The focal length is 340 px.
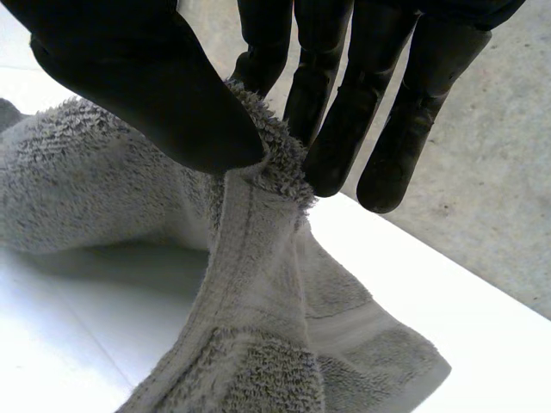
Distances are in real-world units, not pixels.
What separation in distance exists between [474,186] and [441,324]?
0.256 meters

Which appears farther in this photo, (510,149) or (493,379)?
(510,149)

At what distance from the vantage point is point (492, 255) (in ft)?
1.860

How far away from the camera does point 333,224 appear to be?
0.550 metres

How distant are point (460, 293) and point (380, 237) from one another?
0.145 metres

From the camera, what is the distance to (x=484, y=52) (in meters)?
0.523

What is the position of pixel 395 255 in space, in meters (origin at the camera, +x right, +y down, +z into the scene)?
(0.196, 0.082, 0.538)

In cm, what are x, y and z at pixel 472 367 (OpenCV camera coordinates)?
(23.4, 19.3, 39.3)

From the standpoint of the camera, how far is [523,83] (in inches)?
19.78

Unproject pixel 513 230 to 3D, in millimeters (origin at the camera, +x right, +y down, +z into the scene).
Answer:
(390, 43, 543)

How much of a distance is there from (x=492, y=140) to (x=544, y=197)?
114mm

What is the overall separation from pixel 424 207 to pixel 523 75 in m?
0.250

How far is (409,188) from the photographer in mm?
626

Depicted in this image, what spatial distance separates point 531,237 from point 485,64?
282mm

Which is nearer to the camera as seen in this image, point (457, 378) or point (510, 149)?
point (457, 378)

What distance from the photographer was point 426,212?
615mm

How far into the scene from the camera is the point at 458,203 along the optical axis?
1.912ft

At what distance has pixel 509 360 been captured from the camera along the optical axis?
1.385 ft

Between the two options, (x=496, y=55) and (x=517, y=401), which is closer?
(x=517, y=401)

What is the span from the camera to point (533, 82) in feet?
1.628

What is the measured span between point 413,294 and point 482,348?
10.0 centimetres
